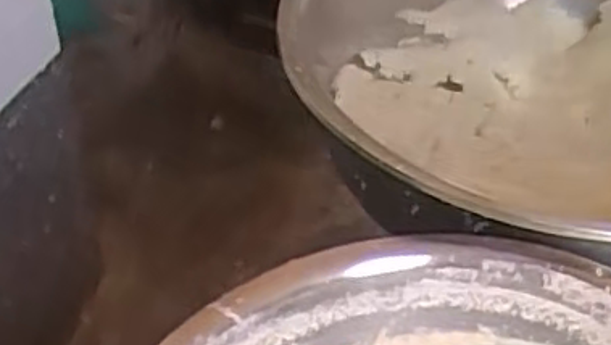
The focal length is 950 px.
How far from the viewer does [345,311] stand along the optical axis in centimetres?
89.0

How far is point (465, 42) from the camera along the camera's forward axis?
128.4 cm

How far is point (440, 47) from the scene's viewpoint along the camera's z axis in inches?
51.62

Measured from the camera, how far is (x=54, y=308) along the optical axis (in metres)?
1.595

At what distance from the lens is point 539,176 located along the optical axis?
1138 millimetres

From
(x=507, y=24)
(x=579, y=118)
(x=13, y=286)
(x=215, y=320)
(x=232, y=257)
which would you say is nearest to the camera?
(x=215, y=320)

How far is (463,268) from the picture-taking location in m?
0.866

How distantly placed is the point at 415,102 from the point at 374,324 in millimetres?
448

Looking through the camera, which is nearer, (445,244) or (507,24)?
(445,244)

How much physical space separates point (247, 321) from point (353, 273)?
0.110 m

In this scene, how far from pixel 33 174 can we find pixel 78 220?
0.220m

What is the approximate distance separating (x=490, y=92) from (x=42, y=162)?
0.674 m

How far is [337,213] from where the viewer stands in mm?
1835

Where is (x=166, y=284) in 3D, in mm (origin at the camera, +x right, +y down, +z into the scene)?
(-272, 224, 1952)

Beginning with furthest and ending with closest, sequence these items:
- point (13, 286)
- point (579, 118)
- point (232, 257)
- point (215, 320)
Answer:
point (232, 257), point (13, 286), point (579, 118), point (215, 320)

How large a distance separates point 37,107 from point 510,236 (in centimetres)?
84.9

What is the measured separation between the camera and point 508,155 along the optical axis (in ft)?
3.814

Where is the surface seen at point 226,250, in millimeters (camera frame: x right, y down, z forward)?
(-156, 158, 1953)

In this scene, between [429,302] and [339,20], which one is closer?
[429,302]

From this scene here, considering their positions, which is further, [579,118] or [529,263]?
[579,118]

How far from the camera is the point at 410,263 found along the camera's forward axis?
0.872 m

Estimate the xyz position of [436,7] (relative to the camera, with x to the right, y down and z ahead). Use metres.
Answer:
(0.183, -0.232, 1.321)

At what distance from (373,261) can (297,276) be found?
0.078 metres
